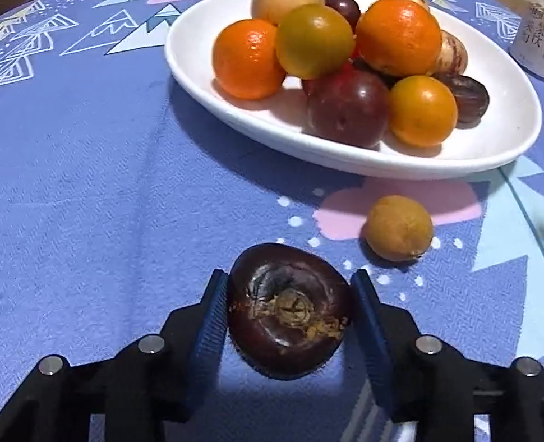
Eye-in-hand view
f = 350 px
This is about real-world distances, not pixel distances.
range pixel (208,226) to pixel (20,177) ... 12.7 centimeters
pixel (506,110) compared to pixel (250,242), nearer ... Pixel (250,242)
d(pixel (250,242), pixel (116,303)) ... 6.3 centimeters
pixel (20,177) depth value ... 16.5 centimeters
